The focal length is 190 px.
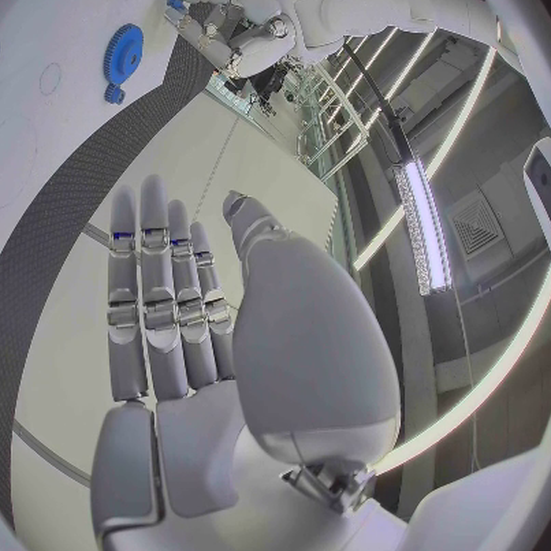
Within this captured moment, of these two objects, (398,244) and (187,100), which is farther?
(398,244)

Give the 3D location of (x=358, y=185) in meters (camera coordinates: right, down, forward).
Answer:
(1.352, -1.125, 2.659)

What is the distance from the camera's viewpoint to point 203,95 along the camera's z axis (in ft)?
2.58

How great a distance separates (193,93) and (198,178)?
18.93 inches

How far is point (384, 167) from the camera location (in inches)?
90.45

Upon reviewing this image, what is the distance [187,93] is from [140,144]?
22.7 centimetres

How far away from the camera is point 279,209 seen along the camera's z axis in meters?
1.14

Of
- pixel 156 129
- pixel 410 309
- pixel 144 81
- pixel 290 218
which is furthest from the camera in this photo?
pixel 410 309

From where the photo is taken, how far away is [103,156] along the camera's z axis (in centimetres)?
16.8

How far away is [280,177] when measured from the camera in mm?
1110

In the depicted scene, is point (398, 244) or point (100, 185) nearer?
point (100, 185)

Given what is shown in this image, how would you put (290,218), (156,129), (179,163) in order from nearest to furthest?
(156,129)
(179,163)
(290,218)

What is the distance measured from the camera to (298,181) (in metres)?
1.18

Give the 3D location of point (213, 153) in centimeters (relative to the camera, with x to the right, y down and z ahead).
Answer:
(-32.7, -54.0, 88.8)

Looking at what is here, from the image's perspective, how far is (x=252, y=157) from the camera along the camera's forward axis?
1.00 metres

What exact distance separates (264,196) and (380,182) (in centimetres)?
217.4

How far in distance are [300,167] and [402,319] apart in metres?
1.79

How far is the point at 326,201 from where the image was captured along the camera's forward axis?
1.33 metres

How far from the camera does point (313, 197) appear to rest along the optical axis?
1263mm

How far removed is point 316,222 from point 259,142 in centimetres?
59.7

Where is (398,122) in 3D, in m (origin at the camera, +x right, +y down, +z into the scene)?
(0.465, -0.434, 0.503)

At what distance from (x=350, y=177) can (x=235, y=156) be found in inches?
98.51

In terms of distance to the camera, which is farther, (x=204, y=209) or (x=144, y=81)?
(x=204, y=209)
